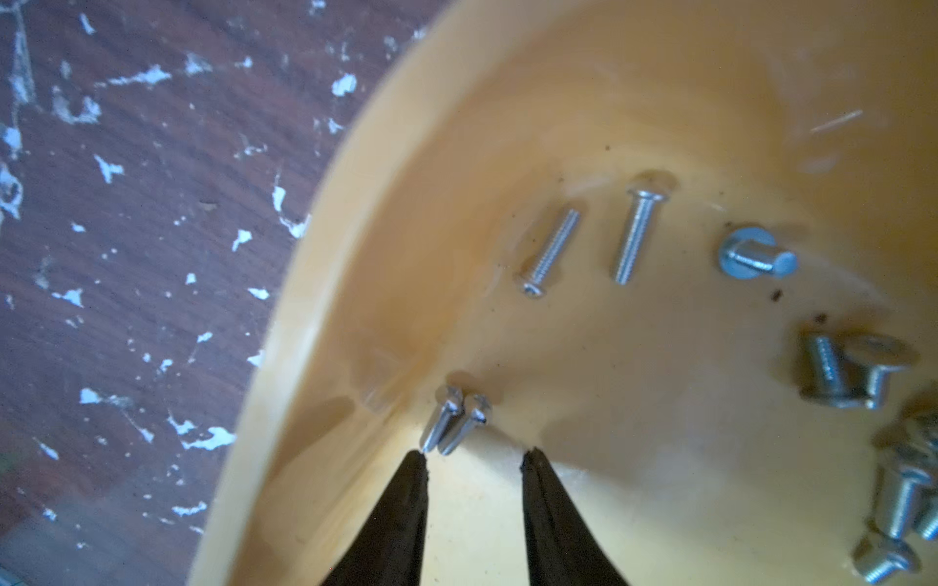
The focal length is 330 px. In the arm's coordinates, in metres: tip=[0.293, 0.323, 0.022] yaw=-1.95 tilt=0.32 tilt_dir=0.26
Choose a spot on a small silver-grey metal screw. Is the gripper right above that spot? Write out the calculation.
Small silver-grey metal screw: pixel (529, 279)
Going straight down, the gripper lands at: (476, 452)
Error right in the picture ≈ 0.014 m
Error up in the picture ≈ 0.053 m
Picture right, in the arm's axes = (cos(yaw), sin(yaw)) = (cos(-1.95), sin(-1.95)) = (-0.370, -0.929)
Picture up, in the arm's axes = (-sin(yaw), cos(yaw)) = (0.929, -0.370)
Move = error right · picture right + error up · picture up = 0.014 · (-0.370, -0.929) + 0.053 · (0.929, -0.370) = (0.044, -0.033) m
New position = tip + move = (0.293, 0.323) + (0.044, -0.033) = (0.337, 0.290) m
Distance to move = √(0.044² + (-0.033)²) = 0.055 m
Lined up (within 0.02 m)? 0.055 ≥ 0.02, so no
